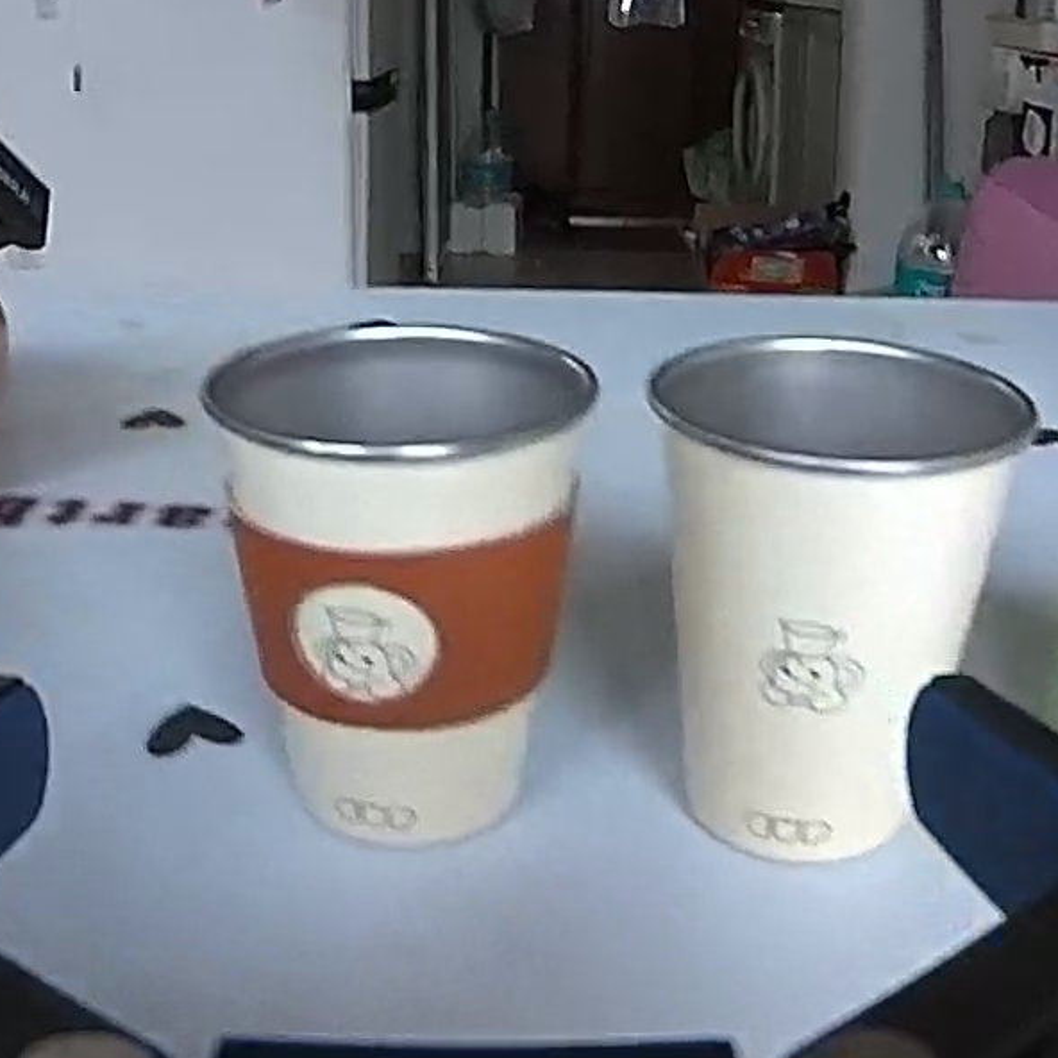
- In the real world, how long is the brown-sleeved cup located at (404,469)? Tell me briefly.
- 0.115 m end to end.
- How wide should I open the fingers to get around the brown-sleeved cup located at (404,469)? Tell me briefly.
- Looks like 0.065 m.
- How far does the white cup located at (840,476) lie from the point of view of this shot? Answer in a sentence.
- Its depth is about 0.233 m.
